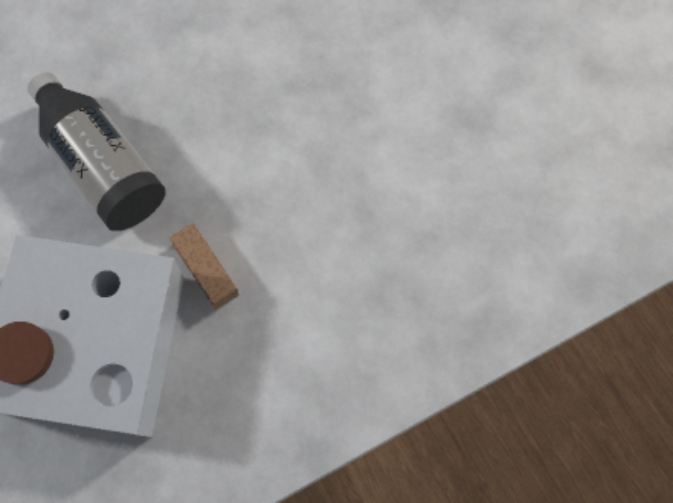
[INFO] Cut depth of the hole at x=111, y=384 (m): 0.010
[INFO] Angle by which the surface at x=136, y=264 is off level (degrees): 0
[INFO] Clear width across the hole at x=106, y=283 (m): 0.023
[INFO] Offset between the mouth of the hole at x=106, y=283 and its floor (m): 0.042
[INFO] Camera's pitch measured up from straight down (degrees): 20
